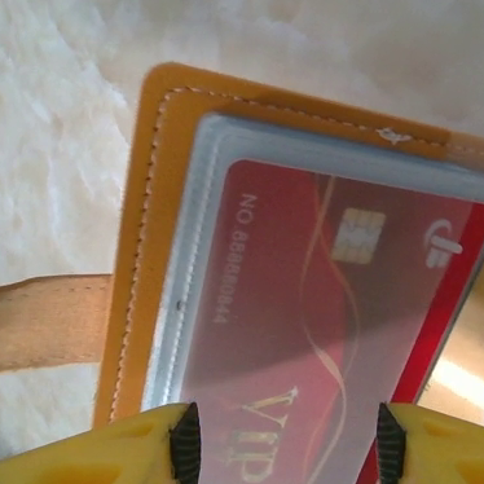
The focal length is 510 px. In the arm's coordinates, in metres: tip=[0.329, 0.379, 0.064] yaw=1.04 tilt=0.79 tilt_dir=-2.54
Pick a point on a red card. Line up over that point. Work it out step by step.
Red card: pixel (335, 276)
Where the gripper would land: (362, 386)
Gap right in the image ≈ 0.000 m
Gap up in the image ≈ 0.026 m
Image right, in the arm's axes = (cos(yaw), sin(yaw)) = (cos(1.04), sin(1.04)) = (0.506, 0.862)
Image up, in the arm's axes = (-sin(yaw), cos(yaw)) = (-0.862, 0.506)
Move = gap right × image right + gap up × image up = 0.000 × (0.506, 0.862) + 0.026 × (-0.862, 0.506) = (-0.022, 0.013) m
Goal = tip + move = (0.329, 0.379) + (-0.022, 0.013) = (0.307, 0.392) m
Distance to move = √((-0.022)² + 0.013²) = 0.026 m
Already lined up (within 0.02 m)? 0.026 ≥ 0.02, so no
